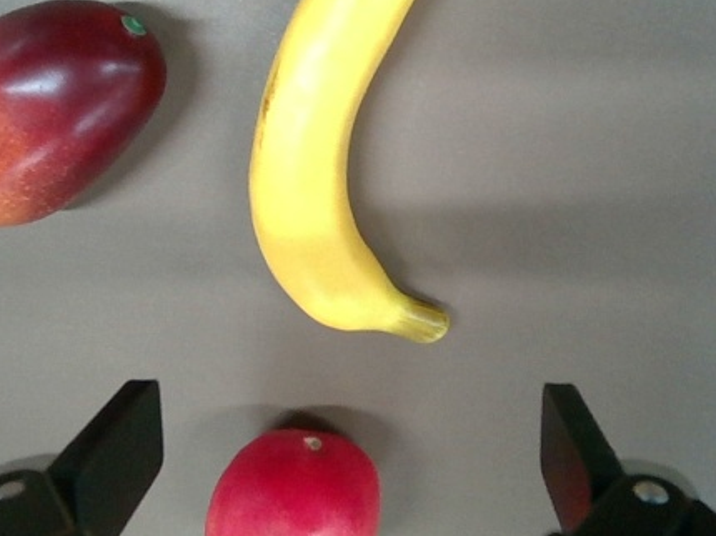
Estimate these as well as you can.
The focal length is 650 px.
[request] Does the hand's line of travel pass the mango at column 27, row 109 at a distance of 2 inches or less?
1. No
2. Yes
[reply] 1
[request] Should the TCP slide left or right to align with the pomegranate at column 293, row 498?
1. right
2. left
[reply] 2
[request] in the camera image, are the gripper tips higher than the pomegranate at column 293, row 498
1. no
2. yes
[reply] 2
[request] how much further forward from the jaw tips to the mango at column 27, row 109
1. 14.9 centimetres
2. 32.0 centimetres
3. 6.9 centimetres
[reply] 3
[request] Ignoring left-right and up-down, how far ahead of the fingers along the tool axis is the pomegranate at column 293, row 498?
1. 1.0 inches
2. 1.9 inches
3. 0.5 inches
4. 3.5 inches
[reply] 4
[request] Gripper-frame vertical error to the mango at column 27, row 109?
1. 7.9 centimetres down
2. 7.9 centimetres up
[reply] 2
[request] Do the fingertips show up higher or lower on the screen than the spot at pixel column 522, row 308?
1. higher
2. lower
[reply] 2
